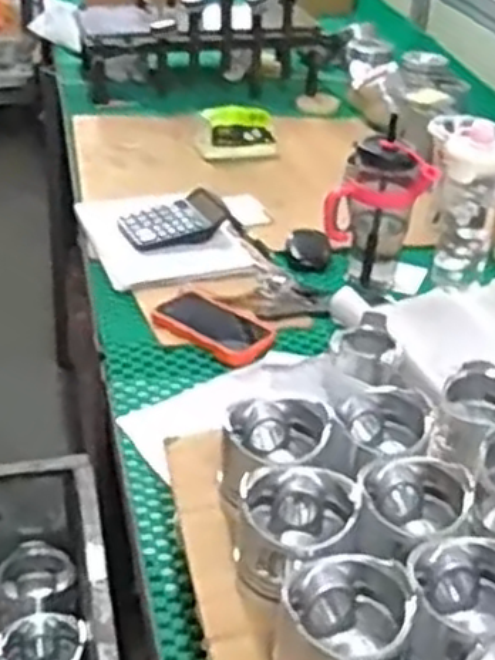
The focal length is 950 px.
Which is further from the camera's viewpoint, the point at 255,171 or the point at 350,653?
the point at 255,171

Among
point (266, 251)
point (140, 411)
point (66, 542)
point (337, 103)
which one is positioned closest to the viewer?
point (140, 411)

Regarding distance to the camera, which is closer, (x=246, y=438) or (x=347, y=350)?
(x=246, y=438)

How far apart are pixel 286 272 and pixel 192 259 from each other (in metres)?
0.14

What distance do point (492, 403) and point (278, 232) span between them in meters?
0.70

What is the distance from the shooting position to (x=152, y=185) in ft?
5.93

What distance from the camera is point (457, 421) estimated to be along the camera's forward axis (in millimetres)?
880

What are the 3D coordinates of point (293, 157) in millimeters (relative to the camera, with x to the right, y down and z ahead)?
(99, -368, 2013)

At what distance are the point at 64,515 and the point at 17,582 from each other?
9.9cm

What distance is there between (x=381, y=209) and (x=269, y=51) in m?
1.03

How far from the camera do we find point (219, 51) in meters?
2.22

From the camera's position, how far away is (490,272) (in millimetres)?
1484

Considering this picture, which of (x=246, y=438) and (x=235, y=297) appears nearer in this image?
(x=246, y=438)

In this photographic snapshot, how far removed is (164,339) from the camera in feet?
4.04

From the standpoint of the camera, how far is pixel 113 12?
2.30 metres

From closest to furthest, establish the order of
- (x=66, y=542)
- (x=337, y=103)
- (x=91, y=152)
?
(x=66, y=542), (x=91, y=152), (x=337, y=103)

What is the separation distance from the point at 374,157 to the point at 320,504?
27.12 inches

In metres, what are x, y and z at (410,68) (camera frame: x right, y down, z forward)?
(0.395, -0.634, 2.269)

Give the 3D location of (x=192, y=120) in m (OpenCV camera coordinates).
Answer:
(-0.113, -0.436, 1.974)

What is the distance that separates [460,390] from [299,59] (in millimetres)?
1563

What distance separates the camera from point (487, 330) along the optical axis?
1.33m

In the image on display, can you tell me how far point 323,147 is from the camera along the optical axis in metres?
2.06

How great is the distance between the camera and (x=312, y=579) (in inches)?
27.45
